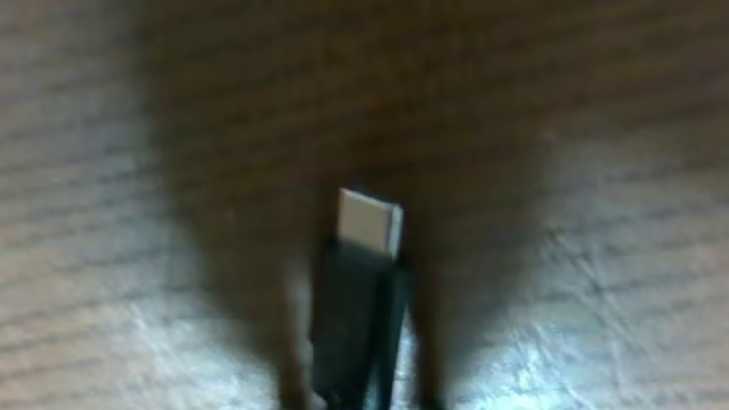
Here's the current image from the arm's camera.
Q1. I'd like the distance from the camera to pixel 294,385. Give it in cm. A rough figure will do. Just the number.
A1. 9

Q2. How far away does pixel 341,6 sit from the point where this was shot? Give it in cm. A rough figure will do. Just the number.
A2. 7

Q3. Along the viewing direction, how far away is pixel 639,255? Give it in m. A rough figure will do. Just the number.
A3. 0.08

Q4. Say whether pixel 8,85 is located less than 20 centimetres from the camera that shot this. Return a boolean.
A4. True

